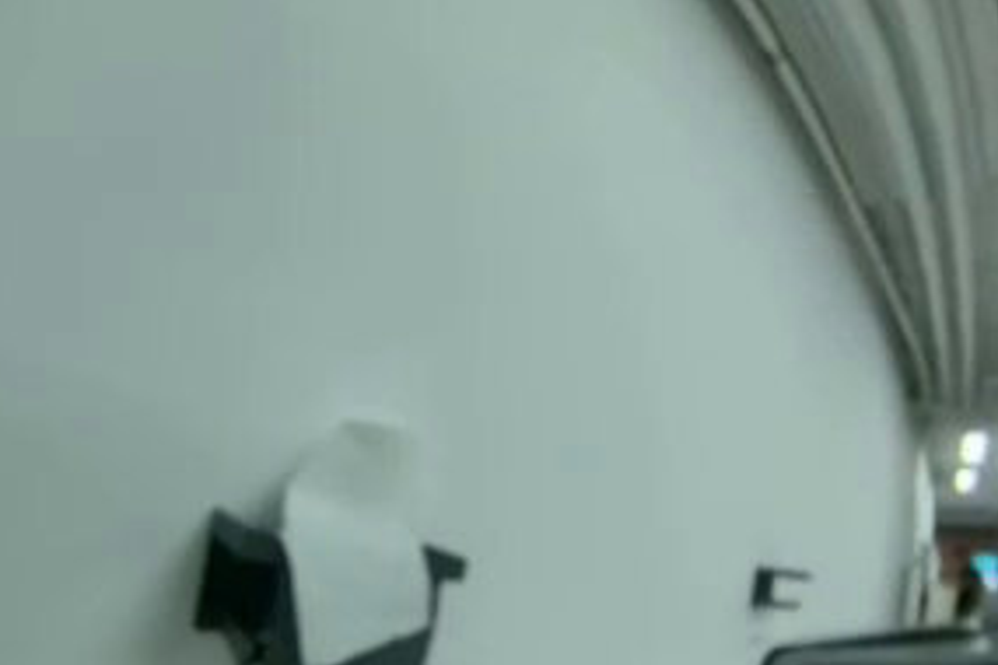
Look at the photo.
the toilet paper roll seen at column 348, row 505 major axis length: 16.3 cm
